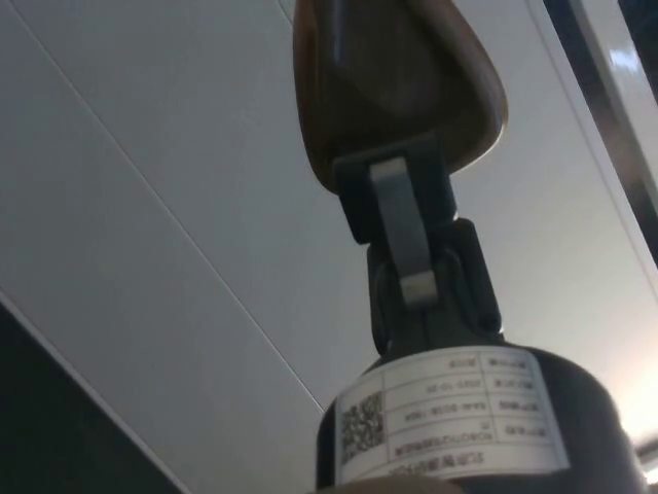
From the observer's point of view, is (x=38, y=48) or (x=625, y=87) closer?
(x=38, y=48)

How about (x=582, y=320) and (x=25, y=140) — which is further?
(x=582, y=320)

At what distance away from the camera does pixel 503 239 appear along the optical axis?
140.1 centimetres

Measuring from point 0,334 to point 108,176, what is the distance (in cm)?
44.0

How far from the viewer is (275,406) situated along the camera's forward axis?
60.50 inches

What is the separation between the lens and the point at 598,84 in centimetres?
175.9

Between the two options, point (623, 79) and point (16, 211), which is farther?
point (623, 79)

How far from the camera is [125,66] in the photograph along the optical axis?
3.894 ft

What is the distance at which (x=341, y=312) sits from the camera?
143.7 cm

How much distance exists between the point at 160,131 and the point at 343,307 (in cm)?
55.0

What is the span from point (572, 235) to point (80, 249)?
1074 mm

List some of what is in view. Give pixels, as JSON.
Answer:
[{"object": "cup", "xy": [396, 89]}]

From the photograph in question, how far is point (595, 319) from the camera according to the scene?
1491mm

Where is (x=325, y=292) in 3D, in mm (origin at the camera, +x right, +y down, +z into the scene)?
(-13, 79, 1415)

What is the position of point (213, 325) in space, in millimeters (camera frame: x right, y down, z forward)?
(-270, 155, 1436)

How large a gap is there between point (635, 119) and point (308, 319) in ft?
3.566

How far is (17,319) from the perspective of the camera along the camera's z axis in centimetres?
139.5

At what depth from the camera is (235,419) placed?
60.93 inches
